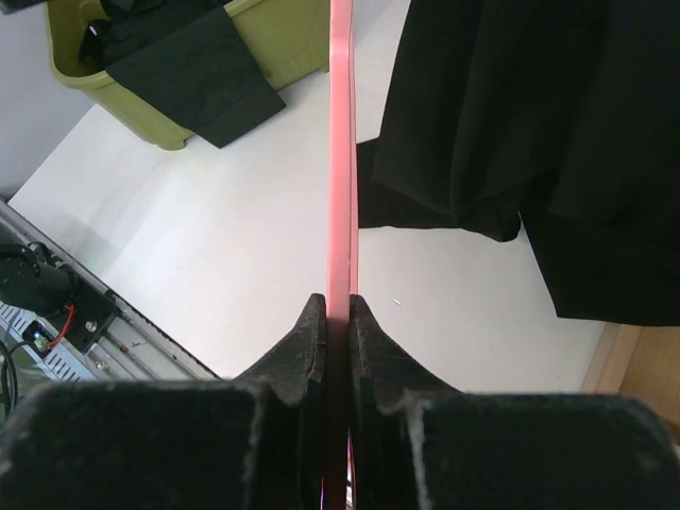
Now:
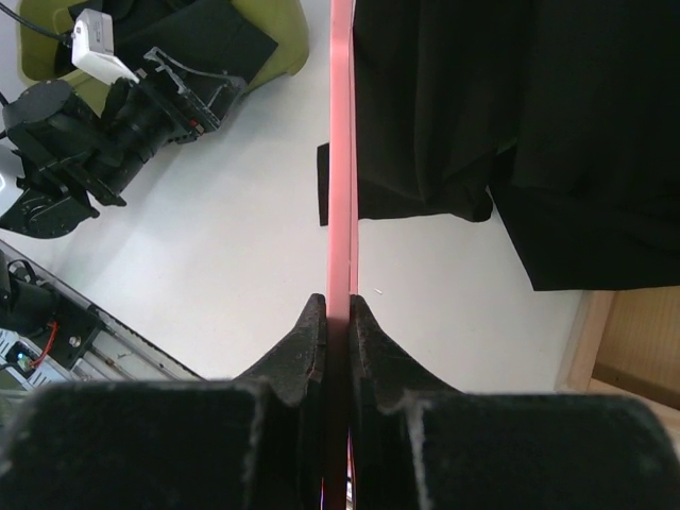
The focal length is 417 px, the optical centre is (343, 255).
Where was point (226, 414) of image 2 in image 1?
on the gripper
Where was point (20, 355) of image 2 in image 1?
[37, 335]
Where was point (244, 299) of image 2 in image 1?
[261, 298]
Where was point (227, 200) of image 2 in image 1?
[250, 195]
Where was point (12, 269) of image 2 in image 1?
[32, 248]
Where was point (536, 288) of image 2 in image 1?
[559, 315]
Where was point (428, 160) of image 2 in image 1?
[465, 182]
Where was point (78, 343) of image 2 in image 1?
[94, 328]
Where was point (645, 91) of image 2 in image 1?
out of view
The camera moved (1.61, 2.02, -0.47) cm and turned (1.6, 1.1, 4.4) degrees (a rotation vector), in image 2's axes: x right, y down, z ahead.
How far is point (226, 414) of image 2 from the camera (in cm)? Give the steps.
In image 1: it moves with the camera, so can't triangulate
Estimated depth ≈ 3.3 cm
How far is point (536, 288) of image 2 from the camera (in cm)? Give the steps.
In image 1: (559, 315)
Lens distortion: small
Corrected for the turn = (559, 315) rotated by (-1.6, -1.1, -4.4) degrees = (554, 310)
Disparity in y = 310 - 288 = 22 px
Pixels from centre = 310 - 255 = 55 px
Depth = (focal length · move down - pixels from centre · move ahead) / disparity = (417 · 2.02 - 55 · (-0.47)) / 22 = (842.34 - (-25.85)) / 22 = 868.19 / 22 = 39.5 cm
